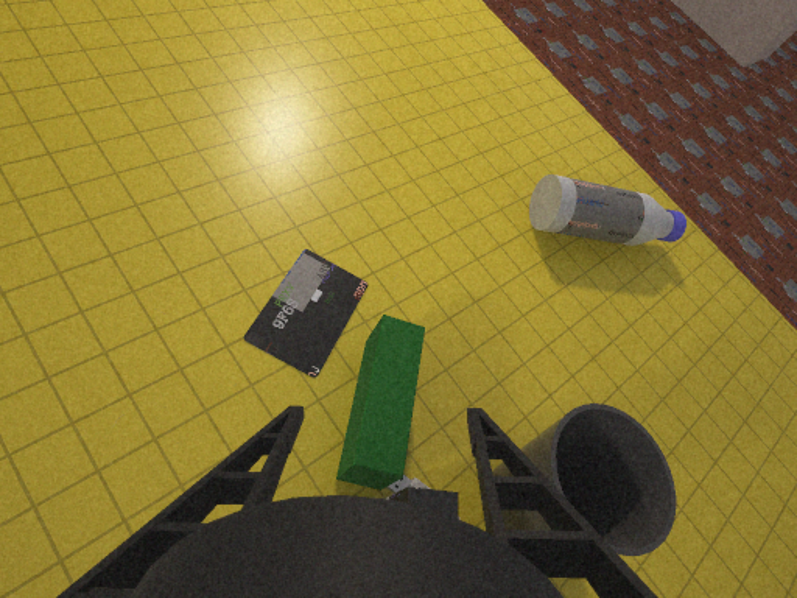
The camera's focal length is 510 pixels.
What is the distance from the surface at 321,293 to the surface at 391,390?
10.0cm
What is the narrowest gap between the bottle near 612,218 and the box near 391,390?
17.9cm
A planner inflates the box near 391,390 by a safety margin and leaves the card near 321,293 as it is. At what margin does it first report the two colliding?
1.7cm
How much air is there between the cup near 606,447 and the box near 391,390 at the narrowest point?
6.3cm
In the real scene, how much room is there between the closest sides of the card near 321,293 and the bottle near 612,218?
17.3cm
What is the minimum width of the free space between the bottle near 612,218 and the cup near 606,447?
19.7cm
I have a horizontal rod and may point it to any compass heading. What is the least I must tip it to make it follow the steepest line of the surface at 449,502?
2 degrees
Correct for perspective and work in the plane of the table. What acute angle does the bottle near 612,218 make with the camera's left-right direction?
4 degrees
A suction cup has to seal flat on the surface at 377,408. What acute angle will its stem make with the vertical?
0 degrees
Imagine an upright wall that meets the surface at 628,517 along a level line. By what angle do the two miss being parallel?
7 degrees
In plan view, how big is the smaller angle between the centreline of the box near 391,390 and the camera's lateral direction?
81 degrees
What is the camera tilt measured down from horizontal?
55 degrees
